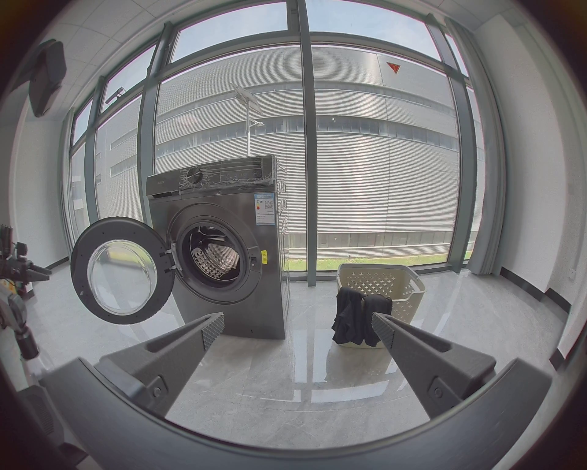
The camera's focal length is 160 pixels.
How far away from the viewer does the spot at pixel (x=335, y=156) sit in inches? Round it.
41 in
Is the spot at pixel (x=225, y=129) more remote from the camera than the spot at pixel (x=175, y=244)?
yes
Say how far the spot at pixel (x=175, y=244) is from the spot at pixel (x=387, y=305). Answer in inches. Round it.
36 in
